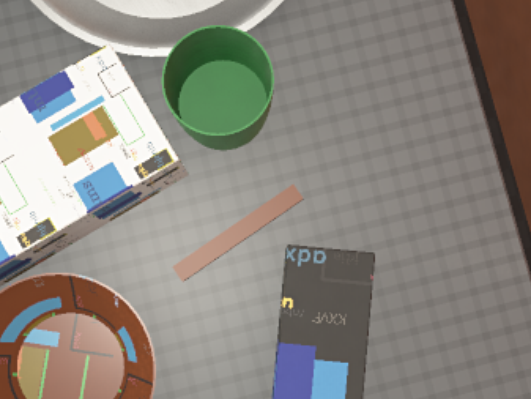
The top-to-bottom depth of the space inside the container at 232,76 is 5.5 cm.
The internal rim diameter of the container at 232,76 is 5.8 cm.
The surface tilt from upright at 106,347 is 90 degrees.
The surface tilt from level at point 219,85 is 0 degrees.
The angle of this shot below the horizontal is 84 degrees.
